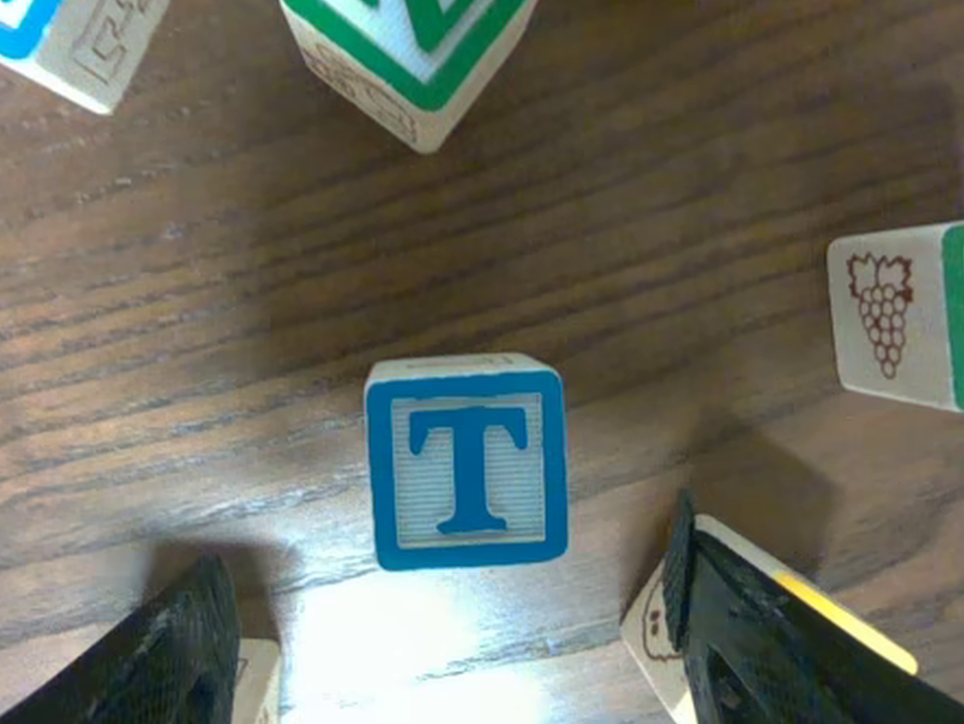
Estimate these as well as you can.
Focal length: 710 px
Along the hand's own axes, what displacement gets it to the block at (x=467, y=413)? Measure in mm.

4 mm right / 18 mm up / 20 mm forward

